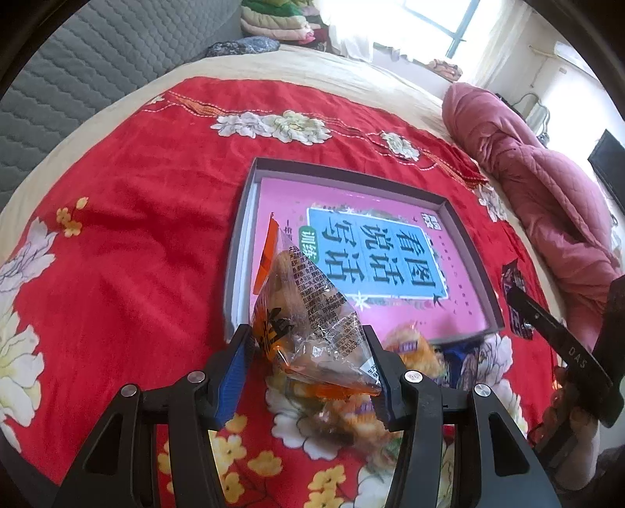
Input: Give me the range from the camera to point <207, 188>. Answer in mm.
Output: about 246 millimetres
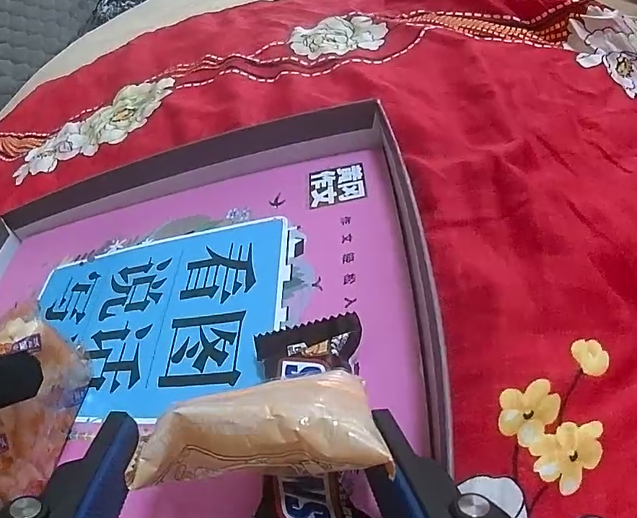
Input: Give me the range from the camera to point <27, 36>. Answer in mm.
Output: about 813 millimetres
